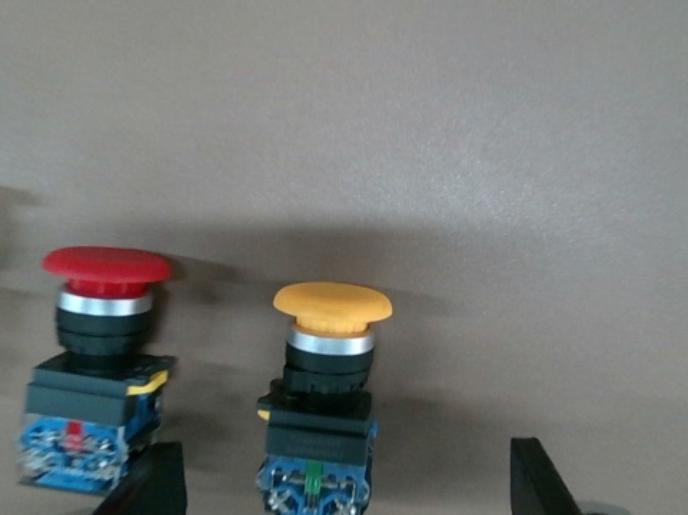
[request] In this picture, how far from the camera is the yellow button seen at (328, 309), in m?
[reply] 0.179 m
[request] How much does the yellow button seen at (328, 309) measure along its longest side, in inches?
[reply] 1.5 in
